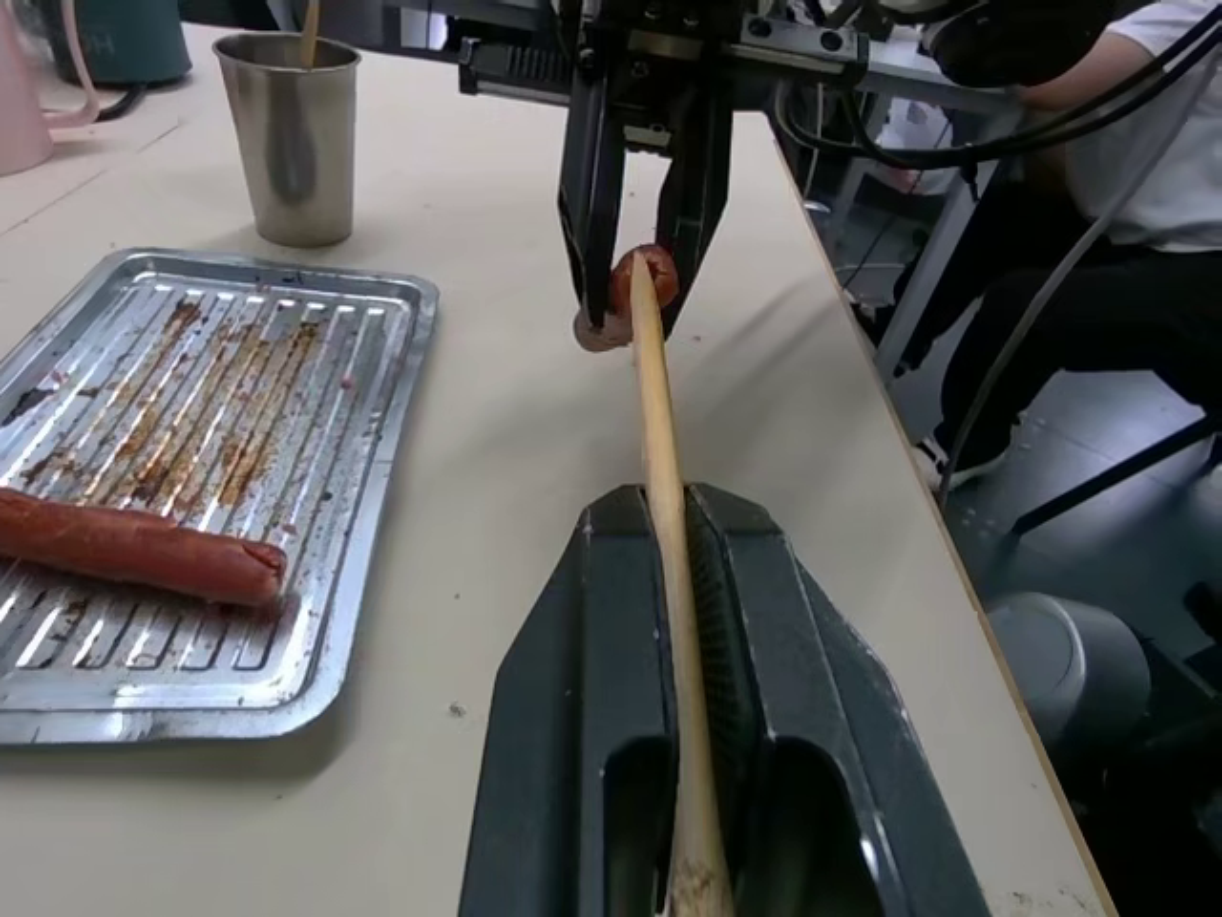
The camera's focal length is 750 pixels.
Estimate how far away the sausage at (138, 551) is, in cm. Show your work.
Real span ≈ 1.8 cm
Edge pixels: (132, 581), (146, 513)
Span in the image = √((146 - 132)² + (581 - 513)²) = 69 px
Depth = focal length × real span / span in the image = 750 × 1.8 / 69 = 19.6 cm
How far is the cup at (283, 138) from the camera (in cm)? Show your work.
Real span ≈ 5.3 cm
Edge pixels: (237, 137), (353, 142)
Span in the image = √((353 - 237)² + (142 - 137)²) = 116 px
Depth = focal length × real span / span in the image = 750 × 5.3 / 116 = 34.3 cm
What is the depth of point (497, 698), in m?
0.065
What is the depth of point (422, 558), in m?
0.233
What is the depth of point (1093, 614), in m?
0.407
